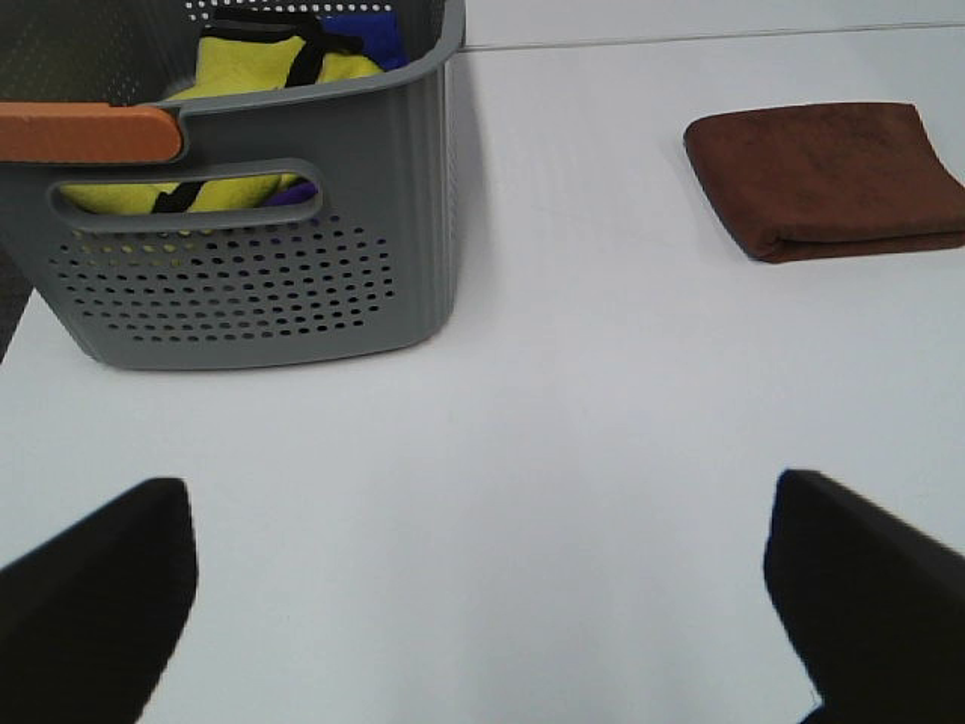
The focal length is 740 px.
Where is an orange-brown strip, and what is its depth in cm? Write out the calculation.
Pixel: (91, 131)
Opposite edges: (91, 103), (91, 163)
Size in pixels = 163 - 103 = 60 px
True size ≈ 2.3 cm
Depth = focal length × true size / size in pixels = 740 × 2.3 / 60 = 28.4 cm
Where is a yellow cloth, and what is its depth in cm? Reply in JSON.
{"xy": [258, 77], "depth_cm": 50.0}
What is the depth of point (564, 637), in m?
0.337
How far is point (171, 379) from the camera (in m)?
0.433
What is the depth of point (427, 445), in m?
0.399
